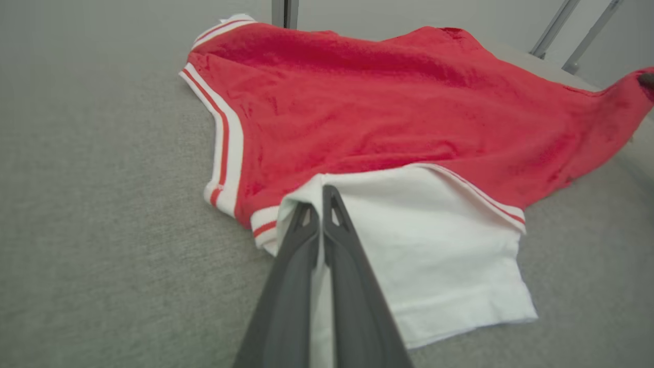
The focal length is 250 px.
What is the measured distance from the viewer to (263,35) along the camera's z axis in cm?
23.3

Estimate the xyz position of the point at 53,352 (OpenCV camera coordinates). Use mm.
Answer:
(-109, 67, 93)

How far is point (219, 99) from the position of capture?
0.201 meters

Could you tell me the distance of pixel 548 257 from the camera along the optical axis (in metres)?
0.161

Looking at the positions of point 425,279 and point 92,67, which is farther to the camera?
point 92,67

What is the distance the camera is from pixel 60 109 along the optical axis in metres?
0.178

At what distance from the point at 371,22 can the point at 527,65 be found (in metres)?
0.401

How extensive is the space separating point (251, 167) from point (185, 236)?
5.2cm

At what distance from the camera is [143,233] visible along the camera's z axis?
12.6cm

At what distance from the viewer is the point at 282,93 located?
0.211 m

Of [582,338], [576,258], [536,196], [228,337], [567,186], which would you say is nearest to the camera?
[228,337]

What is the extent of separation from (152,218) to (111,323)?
50 millimetres

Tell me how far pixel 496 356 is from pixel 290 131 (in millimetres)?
174

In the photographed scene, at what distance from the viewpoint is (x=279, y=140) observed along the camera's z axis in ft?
0.581

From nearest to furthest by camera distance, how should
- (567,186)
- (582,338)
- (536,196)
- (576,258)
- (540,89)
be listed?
(582,338) < (576,258) < (536,196) < (567,186) < (540,89)

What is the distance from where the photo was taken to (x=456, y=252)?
13.8 centimetres

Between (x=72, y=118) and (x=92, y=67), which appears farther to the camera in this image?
(x=92, y=67)

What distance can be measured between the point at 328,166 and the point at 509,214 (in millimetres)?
120

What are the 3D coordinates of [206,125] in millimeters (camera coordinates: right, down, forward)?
(-89, -43, 184)

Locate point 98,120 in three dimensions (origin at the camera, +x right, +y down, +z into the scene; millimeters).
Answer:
(-164, -46, 173)

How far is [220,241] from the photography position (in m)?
0.131

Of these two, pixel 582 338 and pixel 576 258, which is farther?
pixel 576 258

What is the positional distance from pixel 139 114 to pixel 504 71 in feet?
1.204
